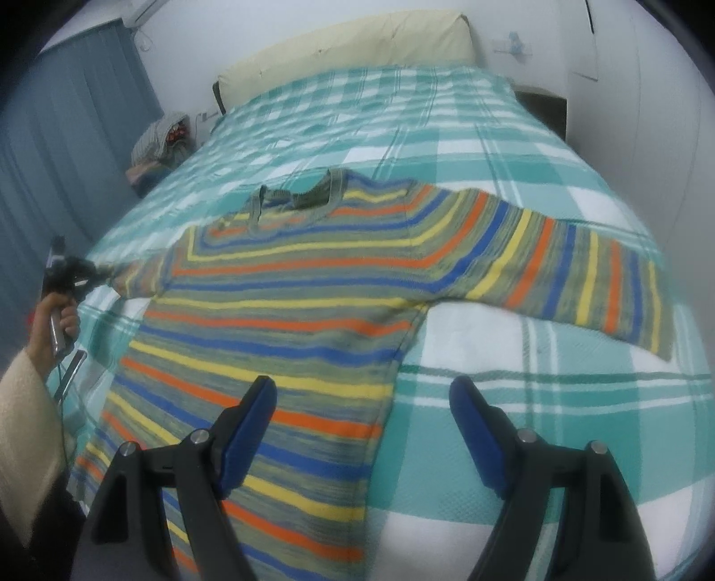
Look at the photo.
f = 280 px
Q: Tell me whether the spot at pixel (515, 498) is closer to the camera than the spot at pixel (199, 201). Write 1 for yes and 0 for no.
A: 1
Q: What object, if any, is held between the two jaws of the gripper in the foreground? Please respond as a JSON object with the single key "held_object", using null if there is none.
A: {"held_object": null}
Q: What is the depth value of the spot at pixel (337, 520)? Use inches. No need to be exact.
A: about 5 inches
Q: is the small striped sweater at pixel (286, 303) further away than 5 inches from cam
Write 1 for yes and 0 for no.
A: 1
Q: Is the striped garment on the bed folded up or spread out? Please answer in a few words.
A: Spread out
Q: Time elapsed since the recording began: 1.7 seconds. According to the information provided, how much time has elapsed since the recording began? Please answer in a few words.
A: 1.7 seconds
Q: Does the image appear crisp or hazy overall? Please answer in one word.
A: Hazy
